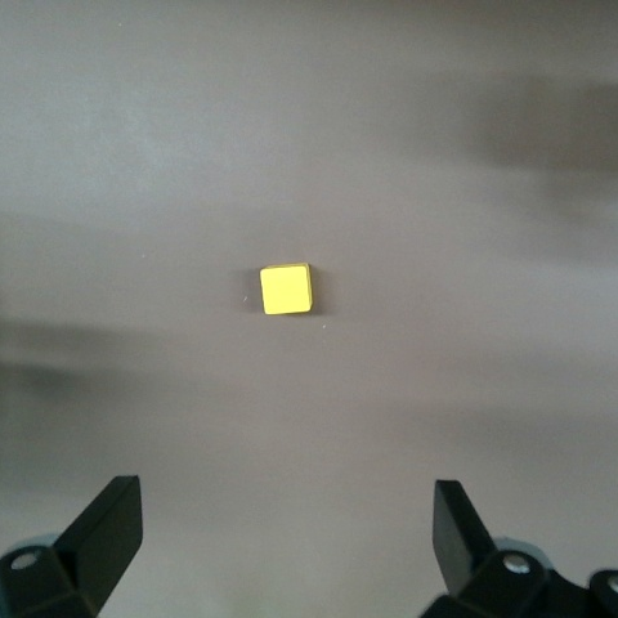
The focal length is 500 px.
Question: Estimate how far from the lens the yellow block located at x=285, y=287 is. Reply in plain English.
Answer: The yellow block located at x=285, y=287 has a depth from the camera of 53.7 cm.

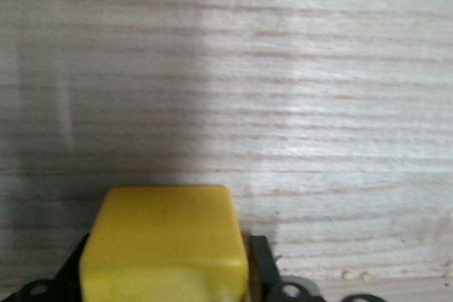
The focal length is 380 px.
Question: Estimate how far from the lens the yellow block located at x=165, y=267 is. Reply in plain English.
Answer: The yellow block located at x=165, y=267 has a depth from the camera of 11.0 cm.

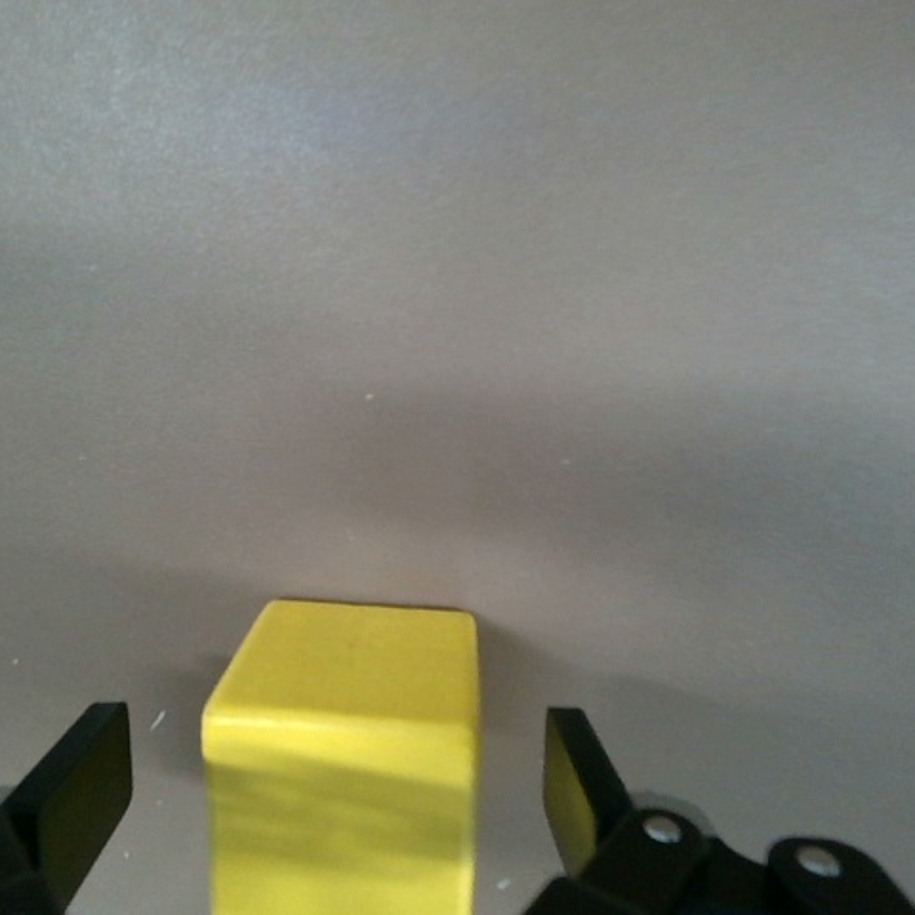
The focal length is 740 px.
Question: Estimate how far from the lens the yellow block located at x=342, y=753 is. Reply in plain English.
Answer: The yellow block located at x=342, y=753 has a depth from the camera of 12.9 cm.

